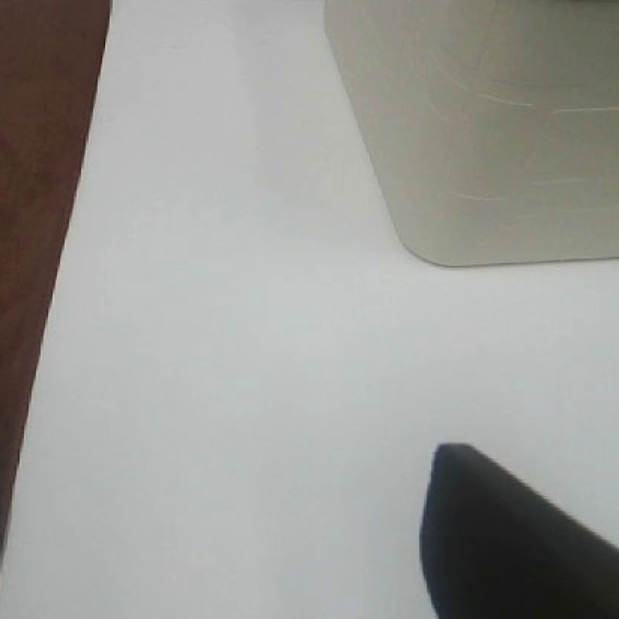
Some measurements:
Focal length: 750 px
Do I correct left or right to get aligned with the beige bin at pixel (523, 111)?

That's right.

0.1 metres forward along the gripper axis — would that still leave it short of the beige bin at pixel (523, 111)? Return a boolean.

true

